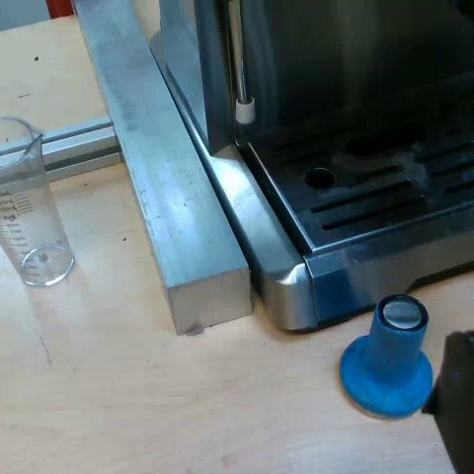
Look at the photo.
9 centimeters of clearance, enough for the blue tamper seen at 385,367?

Yes

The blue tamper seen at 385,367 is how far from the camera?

The depth is 31.9 centimeters.

